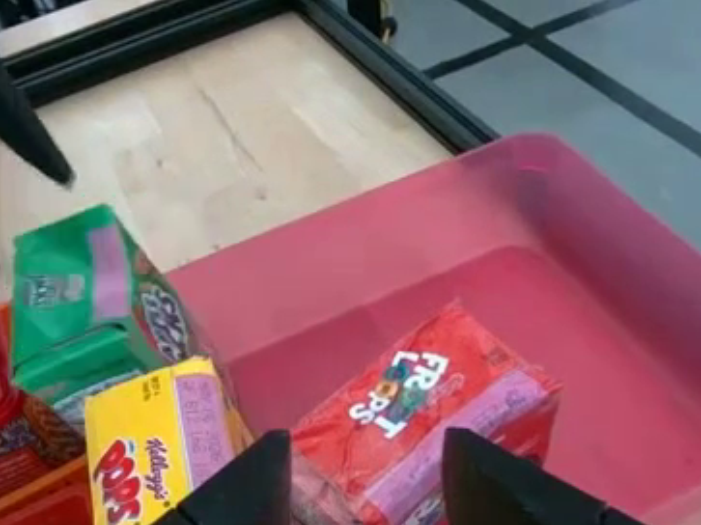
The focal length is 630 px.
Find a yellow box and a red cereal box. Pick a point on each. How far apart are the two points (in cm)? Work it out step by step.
Yellow box: at (167, 429), depth ≈ 16.4 cm
Red cereal box: at (448, 381), depth ≈ 16.3 cm
Gap in the image plane ≈ 7.5 cm
Depth gap = 16.4 - 16.3 = 0.1 cm
Straight-line distance = sqrt(gap in the image plane^2 + depth gap^2) = sqrt(7.5^2 + 0.1^2) = 7.5 cm
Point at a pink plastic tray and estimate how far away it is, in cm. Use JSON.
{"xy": [504, 230], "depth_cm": 34.5}
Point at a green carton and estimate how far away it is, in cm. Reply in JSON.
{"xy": [101, 331], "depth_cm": 19.7}
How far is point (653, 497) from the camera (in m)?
0.255
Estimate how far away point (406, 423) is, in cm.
15.7
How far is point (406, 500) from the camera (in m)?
0.149
